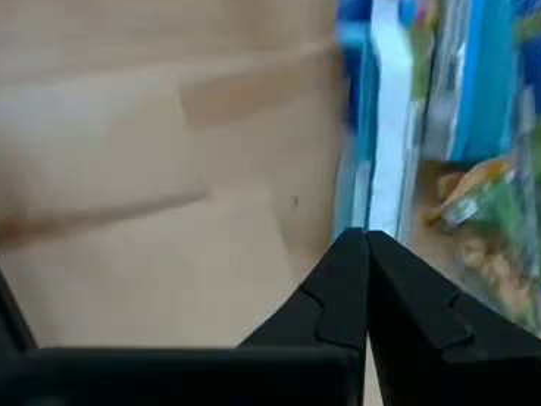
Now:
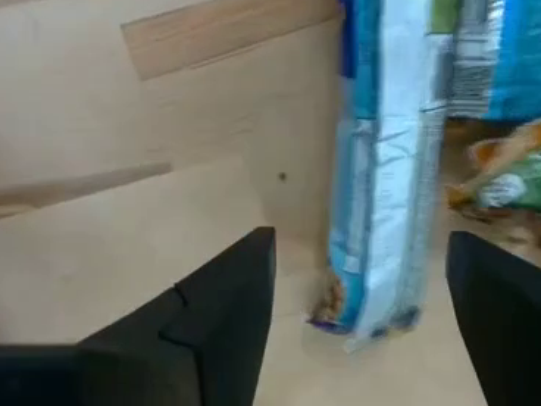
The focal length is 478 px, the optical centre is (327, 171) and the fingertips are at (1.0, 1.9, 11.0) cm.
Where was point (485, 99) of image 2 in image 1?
[450, 144]
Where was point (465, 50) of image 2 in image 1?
[435, 110]
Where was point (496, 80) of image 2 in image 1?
[457, 130]
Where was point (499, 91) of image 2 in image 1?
[459, 139]
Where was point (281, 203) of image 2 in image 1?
[292, 224]
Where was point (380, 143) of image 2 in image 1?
[375, 176]
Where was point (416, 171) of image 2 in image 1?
[400, 198]
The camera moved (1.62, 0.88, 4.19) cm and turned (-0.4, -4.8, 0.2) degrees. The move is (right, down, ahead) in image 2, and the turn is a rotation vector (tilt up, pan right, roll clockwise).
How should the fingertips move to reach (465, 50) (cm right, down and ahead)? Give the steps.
Same point in image 1: (435, 110)
Lens distortion: small
Corrected for the turn = (435, 110) rotated by (0.4, 4.8, -0.2) degrees = (478, 105)
Shift in y = 105 - 50 = 55 px
Pixels from centre = 105 - 171 = -66 px
Depth = (focal length × move down - pixels from centre × move ahead) / shift = (478 × 0.88 - (-66) × 4.19) / 55 = (420.64 - (-276.54)) / 55 = 697.18 / 55 = 12.7 cm
Right of the camera = (x - centre x) × depth / focal length = (465 - 327) × 12.7 / 478 = 3.7 cm
Down from the camera = (y - centre y) × depth / focal length = (50 - 171) × 12.7 / 478 = -3.2 cm
From the fingertips = (right, down, depth) - fingertips = (3.7, -3.2, 12.7) - (1.0, 1.9, 11.0) = (2.7, -5.1, 1.7) cm
Would the fingertips close on that exact spot? no
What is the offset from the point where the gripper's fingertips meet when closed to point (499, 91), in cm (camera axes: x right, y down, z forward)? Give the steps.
Same point in image 1: (459, 139)
Lens distortion: small
Corrected for the turn = (459, 139) rotated by (0.4, 4.8, -0.2) degrees = (503, 134)
Shift in y = 134 - 91 = 43 px
Pixels from centre = 134 - 171 = -37 px
Depth = (focal length × move down - pixels from centre × move ahead) / shift = (478 × 0.88 - (-37) × 4.19) / 43 = (420.64 - (-155.03)) / 43 = 575.67 / 43 = 13.4 cm
Right of the camera = (x - centre x) × depth / focal length = (499 - 327) × 13.4 / 478 = 4.8 cm
Down from the camera = (y - centre y) × depth / focal length = (91 - 171) × 13.4 / 478 = -2.2 cm
From the fingertips = (right, down, depth) - fingertips = (4.8, -2.2, 13.4) - (1.0, 1.9, 11.0) = (3.8, -4.1, 2.4) cm
Would the fingertips close on that exact spot? no
